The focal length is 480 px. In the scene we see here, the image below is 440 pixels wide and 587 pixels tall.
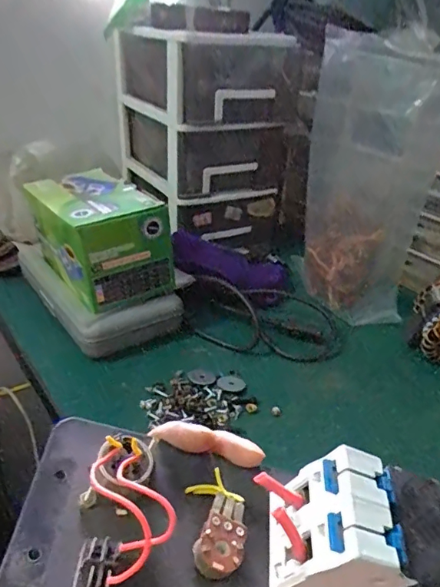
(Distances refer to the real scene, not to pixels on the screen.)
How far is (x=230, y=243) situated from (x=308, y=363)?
0.274 m

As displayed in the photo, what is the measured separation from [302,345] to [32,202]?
0.358 metres

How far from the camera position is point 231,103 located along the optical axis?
0.646 metres

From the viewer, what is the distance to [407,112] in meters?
0.499

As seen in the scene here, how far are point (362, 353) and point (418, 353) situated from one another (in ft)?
0.209

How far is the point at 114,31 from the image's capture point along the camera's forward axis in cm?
71.5

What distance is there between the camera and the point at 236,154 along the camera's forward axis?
2.307 feet

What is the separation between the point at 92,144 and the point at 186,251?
0.221m

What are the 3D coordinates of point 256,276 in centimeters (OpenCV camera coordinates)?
(5.0, -2.1, 67.5)

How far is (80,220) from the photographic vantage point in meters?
0.476

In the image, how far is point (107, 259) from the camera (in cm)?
49.5

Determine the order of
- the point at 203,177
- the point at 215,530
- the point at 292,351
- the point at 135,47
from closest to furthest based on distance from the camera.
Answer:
the point at 215,530 → the point at 292,351 → the point at 203,177 → the point at 135,47

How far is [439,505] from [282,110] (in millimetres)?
638

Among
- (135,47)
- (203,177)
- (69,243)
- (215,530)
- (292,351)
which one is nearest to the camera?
(215,530)

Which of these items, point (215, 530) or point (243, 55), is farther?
point (243, 55)

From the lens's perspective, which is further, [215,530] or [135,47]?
[135,47]

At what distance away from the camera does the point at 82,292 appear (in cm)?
51.4

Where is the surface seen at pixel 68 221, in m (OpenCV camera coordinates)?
(-0.144, -0.067, 0.469)

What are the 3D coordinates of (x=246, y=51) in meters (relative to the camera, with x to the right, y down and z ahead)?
(0.033, -0.292, 0.627)

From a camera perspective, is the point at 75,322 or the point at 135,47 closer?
the point at 75,322

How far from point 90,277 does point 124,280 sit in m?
0.036

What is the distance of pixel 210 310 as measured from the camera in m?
0.579

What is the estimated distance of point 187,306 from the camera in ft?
1.863
